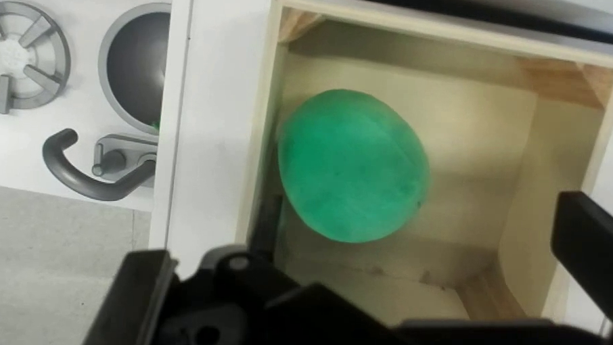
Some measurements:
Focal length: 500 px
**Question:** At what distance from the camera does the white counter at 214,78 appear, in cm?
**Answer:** 24.9 centimeters

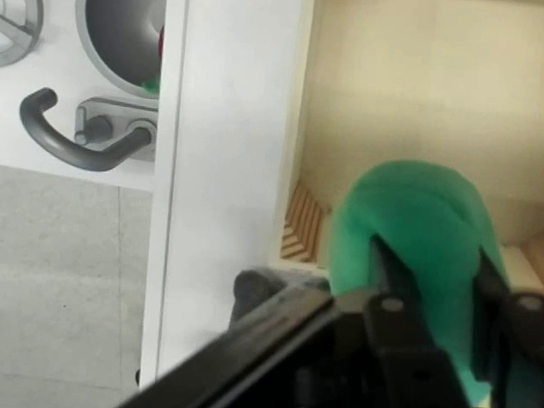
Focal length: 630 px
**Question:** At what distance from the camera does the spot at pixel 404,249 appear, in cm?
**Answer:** 15.3 centimeters

